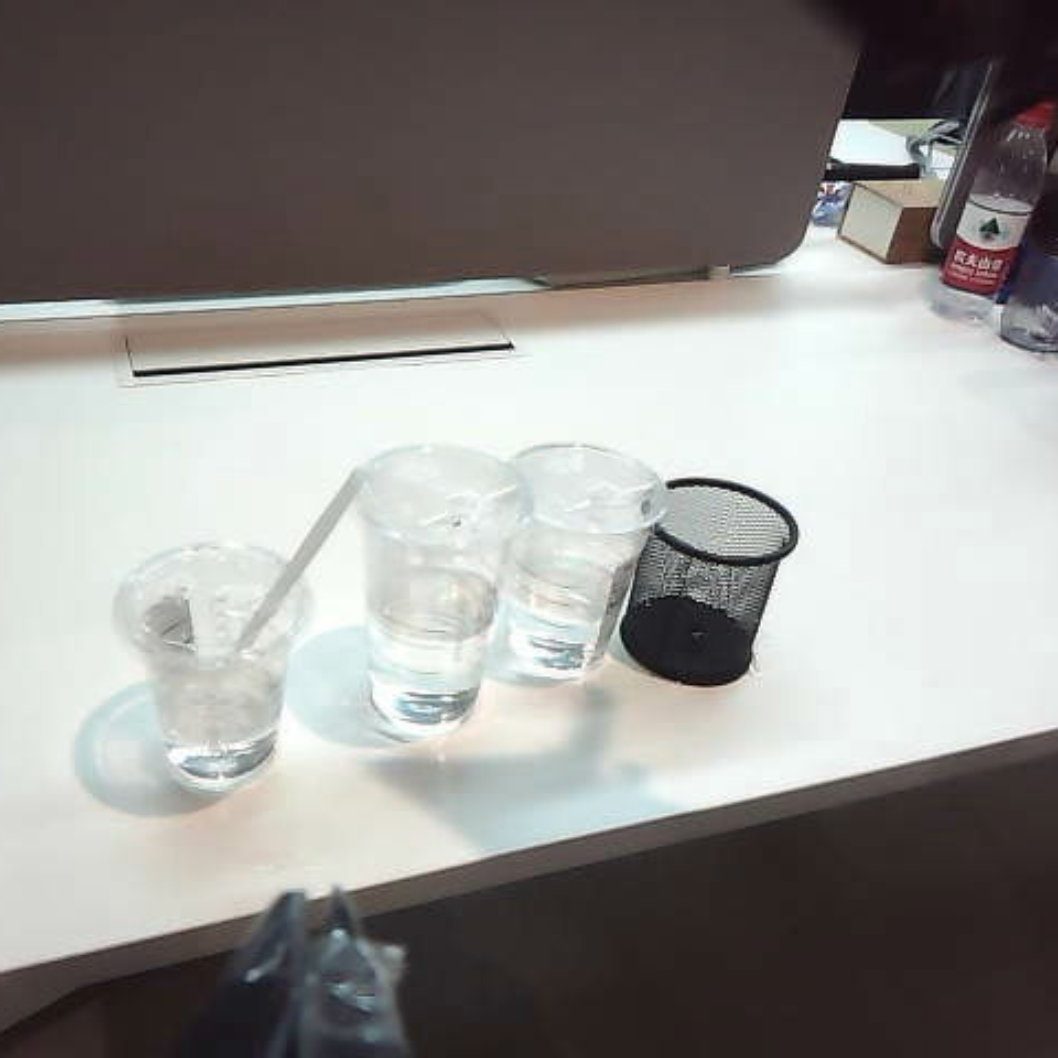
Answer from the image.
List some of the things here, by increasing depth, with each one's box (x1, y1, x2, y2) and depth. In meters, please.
clear plastic cup: [357, 445, 527, 738], 0.501 m
clear plastic cup: [115, 542, 309, 791], 0.510 m
clear plastic cup: [496, 443, 666, 679], 0.567 m
black mesh pen holder: [622, 478, 798, 685], 0.589 m
plastic water bottle: [932, 101, 1054, 322], 1.083 m
cardboard box: [838, 179, 943, 264], 1.274 m

